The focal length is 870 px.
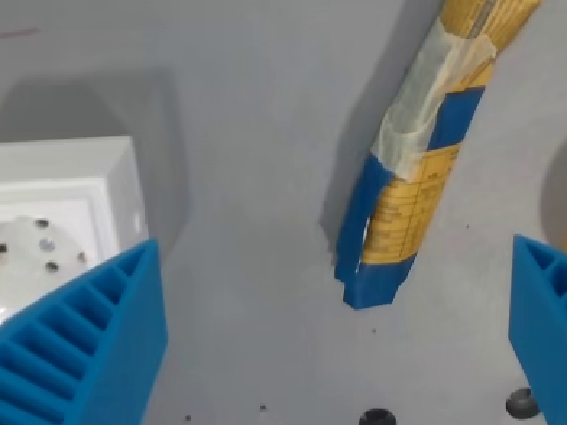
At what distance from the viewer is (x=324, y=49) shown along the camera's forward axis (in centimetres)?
34.6

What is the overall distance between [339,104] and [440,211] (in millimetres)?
64

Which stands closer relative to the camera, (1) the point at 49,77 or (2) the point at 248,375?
(1) the point at 49,77

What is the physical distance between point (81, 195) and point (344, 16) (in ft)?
0.40

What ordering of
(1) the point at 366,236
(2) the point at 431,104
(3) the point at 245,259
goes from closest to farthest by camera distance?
(2) the point at 431,104 < (1) the point at 366,236 < (3) the point at 245,259

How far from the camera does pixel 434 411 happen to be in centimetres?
41.2

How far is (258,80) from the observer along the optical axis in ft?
1.16

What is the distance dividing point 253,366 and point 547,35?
0.19 m

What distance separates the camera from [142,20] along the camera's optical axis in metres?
0.34

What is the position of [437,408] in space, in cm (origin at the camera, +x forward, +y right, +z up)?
(41.2, 7.4, -9.4)

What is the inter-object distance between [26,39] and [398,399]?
0.23m

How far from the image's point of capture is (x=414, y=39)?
0.34 meters

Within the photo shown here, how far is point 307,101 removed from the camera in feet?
1.16

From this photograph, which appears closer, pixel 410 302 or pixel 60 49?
pixel 60 49

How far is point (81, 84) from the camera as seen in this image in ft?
1.17

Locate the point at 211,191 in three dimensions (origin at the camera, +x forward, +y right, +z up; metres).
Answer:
(0.372, -0.030, 0.009)

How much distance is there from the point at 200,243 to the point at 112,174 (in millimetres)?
63

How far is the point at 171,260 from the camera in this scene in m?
0.39

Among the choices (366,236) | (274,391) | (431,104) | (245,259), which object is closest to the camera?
(431,104)

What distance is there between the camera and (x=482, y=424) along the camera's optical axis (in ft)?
1.36

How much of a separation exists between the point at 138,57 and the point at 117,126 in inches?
1.19

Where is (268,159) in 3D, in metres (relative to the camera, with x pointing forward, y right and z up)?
(0.365, -0.006, 0.022)

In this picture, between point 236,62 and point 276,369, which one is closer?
point 236,62
